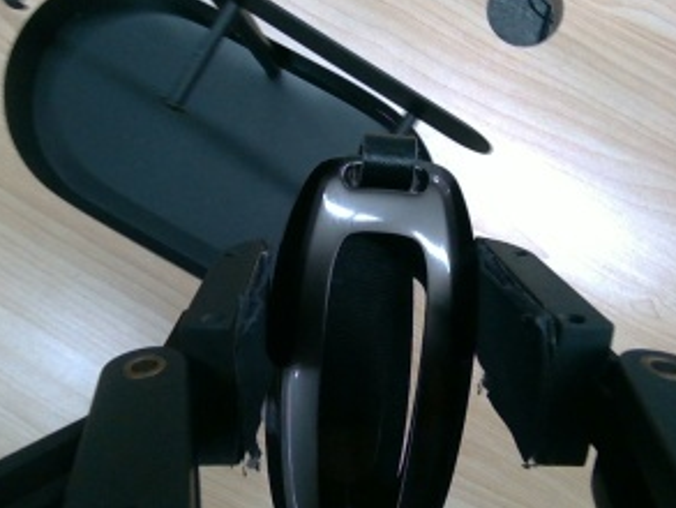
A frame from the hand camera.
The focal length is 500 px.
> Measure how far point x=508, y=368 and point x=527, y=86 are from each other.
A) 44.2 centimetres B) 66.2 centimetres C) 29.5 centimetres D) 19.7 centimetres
C
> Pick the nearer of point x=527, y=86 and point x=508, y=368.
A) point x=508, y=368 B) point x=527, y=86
A
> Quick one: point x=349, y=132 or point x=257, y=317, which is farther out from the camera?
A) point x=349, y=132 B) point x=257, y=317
A
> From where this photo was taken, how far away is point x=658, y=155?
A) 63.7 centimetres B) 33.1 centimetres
B
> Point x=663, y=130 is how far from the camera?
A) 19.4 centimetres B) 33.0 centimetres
B
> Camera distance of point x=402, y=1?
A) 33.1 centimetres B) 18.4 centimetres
A
